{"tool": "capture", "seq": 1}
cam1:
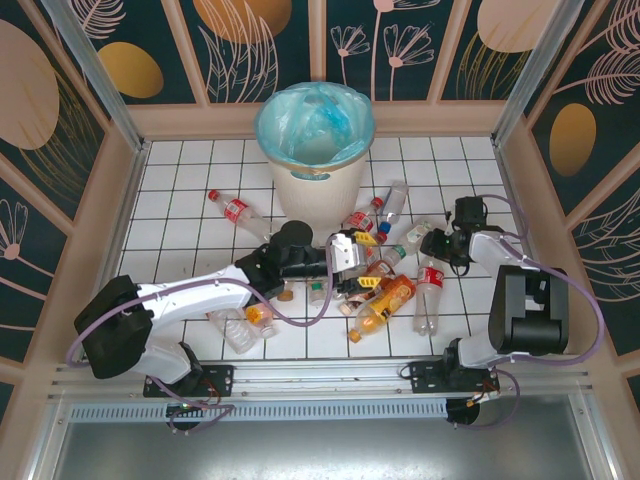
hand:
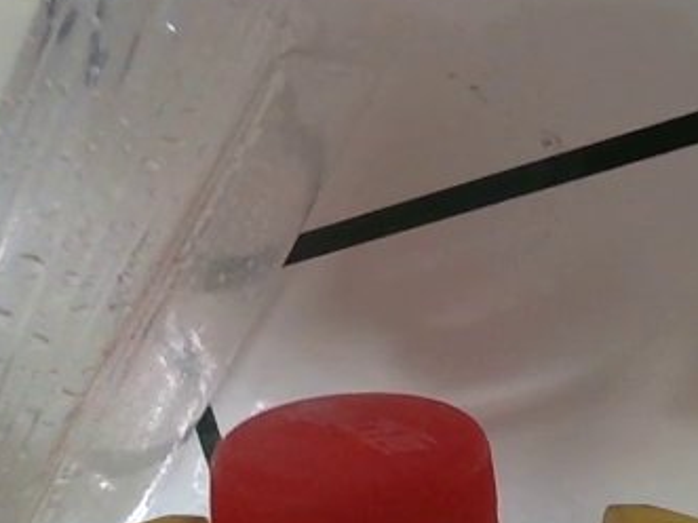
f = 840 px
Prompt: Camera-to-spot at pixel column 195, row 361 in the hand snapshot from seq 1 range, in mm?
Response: 129

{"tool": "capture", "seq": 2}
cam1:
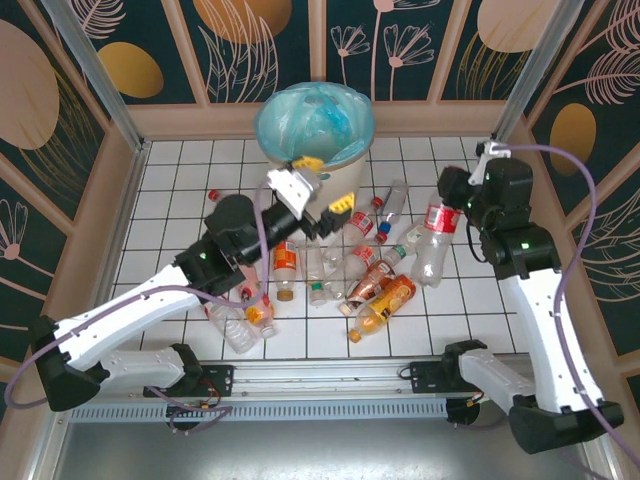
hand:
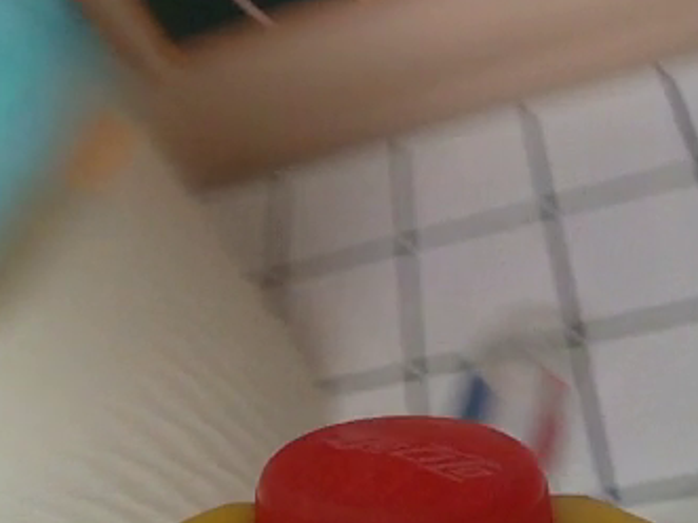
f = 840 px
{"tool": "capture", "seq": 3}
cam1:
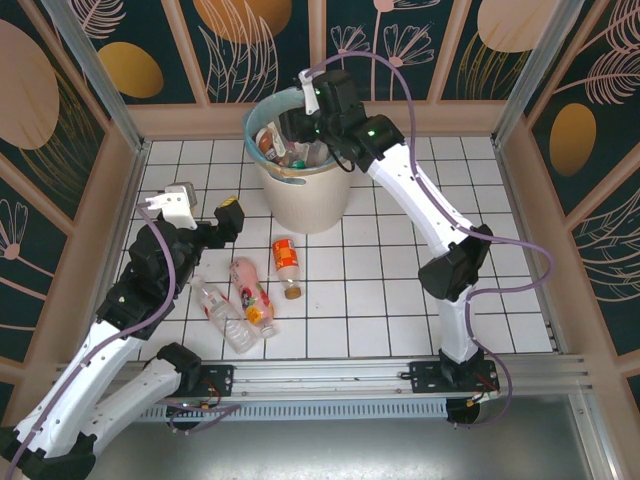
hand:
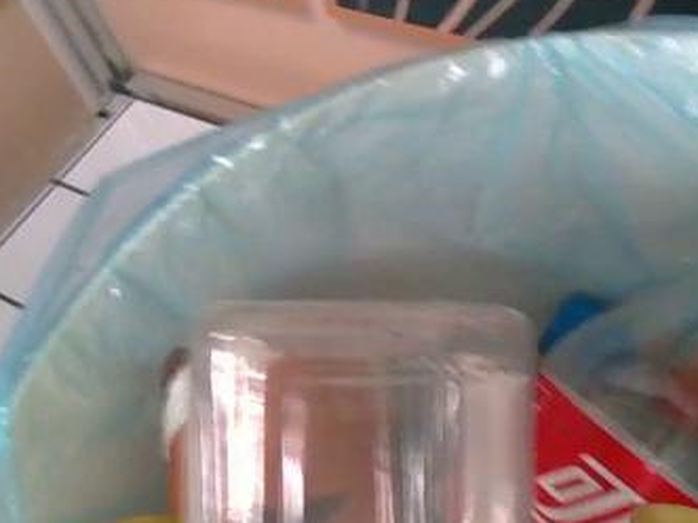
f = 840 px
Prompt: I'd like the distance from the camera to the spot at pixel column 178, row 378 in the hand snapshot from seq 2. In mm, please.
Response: 350

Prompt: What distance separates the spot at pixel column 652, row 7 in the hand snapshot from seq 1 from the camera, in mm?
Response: 102

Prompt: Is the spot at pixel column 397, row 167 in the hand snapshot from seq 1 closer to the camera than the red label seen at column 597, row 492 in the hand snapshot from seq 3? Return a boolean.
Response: true

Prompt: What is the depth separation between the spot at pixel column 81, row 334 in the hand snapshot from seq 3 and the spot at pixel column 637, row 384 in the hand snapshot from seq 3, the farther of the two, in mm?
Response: 31

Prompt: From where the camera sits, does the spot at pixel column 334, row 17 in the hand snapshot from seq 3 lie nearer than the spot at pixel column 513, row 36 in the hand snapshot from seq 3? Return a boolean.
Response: false

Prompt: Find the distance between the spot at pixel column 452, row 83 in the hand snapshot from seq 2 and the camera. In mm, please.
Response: 638

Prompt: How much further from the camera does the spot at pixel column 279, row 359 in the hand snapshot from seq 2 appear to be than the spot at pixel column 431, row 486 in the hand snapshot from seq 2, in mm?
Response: 373

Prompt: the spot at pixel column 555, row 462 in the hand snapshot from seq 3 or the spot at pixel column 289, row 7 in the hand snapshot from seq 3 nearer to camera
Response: spot at pixel column 555, row 462 in the hand snapshot from seq 3

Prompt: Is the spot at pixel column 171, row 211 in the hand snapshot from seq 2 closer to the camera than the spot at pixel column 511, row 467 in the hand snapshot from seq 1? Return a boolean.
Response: false

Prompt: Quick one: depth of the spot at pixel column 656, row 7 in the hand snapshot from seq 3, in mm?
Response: 409

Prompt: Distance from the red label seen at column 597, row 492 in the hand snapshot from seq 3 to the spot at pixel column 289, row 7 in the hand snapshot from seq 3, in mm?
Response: 447

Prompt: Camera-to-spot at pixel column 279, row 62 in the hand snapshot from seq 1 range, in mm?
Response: 118

